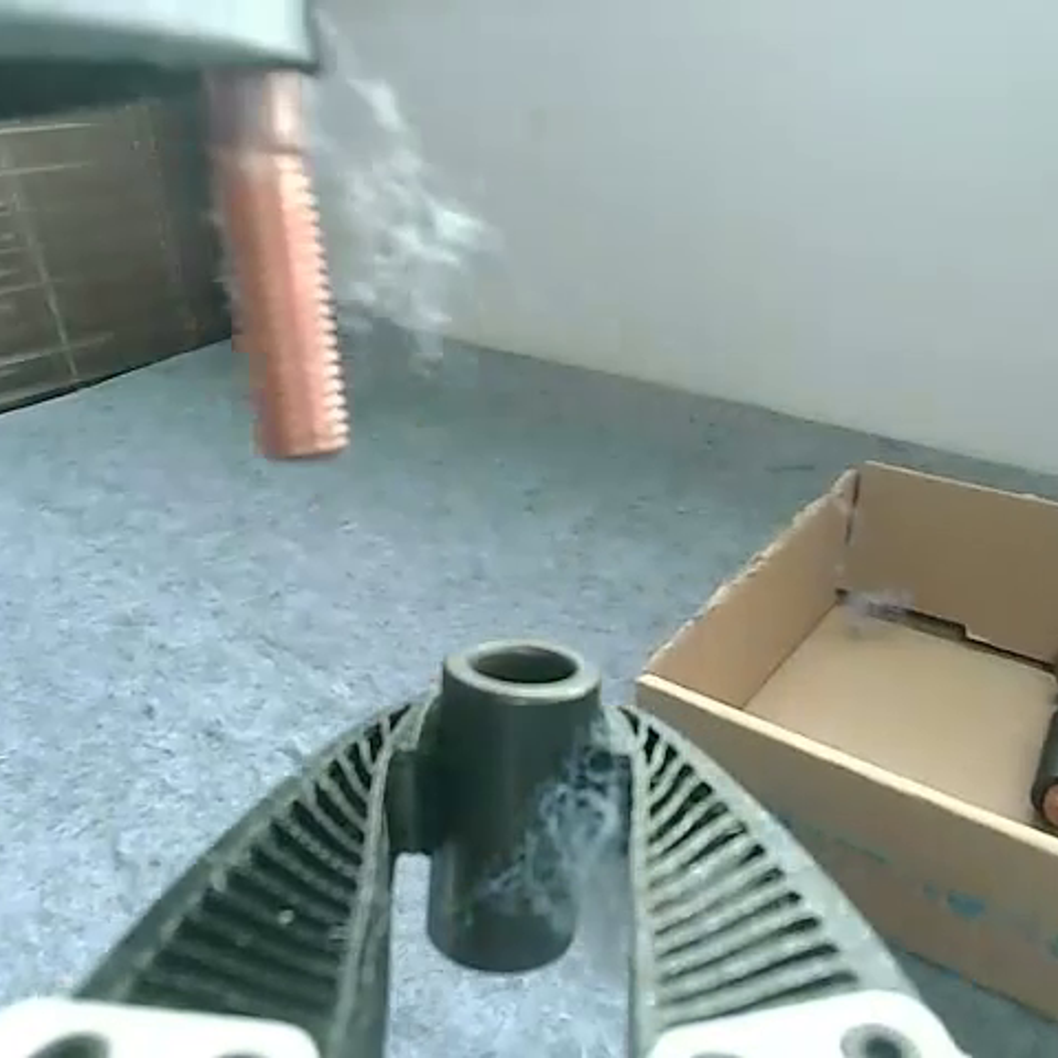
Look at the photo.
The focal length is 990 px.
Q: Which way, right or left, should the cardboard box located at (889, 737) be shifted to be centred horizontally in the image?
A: left
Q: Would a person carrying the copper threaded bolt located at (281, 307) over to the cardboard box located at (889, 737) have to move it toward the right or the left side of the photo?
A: right
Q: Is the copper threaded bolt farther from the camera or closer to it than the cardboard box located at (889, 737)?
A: closer
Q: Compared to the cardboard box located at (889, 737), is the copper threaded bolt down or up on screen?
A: up
